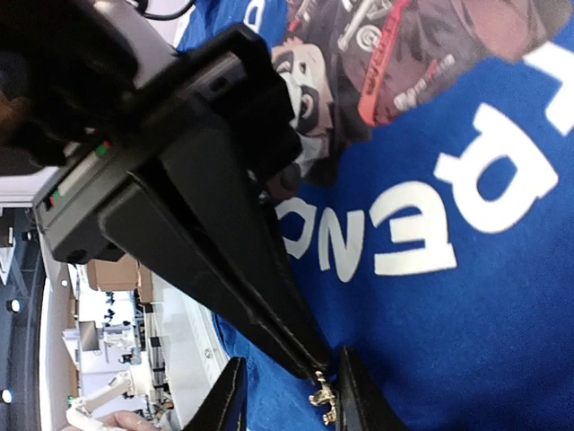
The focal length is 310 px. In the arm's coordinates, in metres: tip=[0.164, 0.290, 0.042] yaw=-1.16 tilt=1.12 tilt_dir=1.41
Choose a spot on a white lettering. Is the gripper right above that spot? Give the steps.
White lettering: at (500, 139)
Going straight down, the gripper lands at: (357, 348)
Offset right in the picture ≈ 0.056 m
Offset up in the picture ≈ 0.068 m
Picture right, in the arm's axes = (cos(yaw), sin(yaw)) = (cos(-1.16), sin(-1.16)) = (0.399, -0.917)
Picture up, in the arm's axes = (-sin(yaw), cos(yaw)) = (0.917, 0.399)
Move = offset right * picture right + offset up * picture up = 0.056 * (0.399, -0.917) + 0.068 * (0.917, 0.399) = (0.085, -0.024) m
New position = tip + move = (0.164, 0.290) + (0.085, -0.024) = (0.249, 0.266) m
Length of the move = sqrt(0.085^2 + (-0.024)^2) = 0.088 m
Lined up (within 0.02 m)? 0.088 >= 0.02, so no
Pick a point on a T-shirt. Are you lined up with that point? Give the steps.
T-shirt: at (427, 215)
Going straight down, the gripper lands at: (357, 348)
Offset right in the picture ≈ 0.029 m
Offset up in the picture ≈ 0.049 m
Picture right, in the arm's axes = (cos(yaw), sin(yaw)) = (cos(-1.16), sin(-1.16)) = (0.399, -0.917)
Picture up, in the arm's axes = (-sin(yaw), cos(yaw)) = (0.917, 0.399)
Move = offset right * picture right + offset up * picture up = 0.029 * (0.399, -0.917) + 0.049 * (0.917, 0.399) = (0.057, -0.007) m
New position = tip + move = (0.164, 0.290) + (0.057, -0.007) = (0.221, 0.283) m
Length of the move = sqrt(0.057^2 + (-0.007)^2) = 0.057 m
Lined up (within 0.02 m)? 0.057 >= 0.02, so no
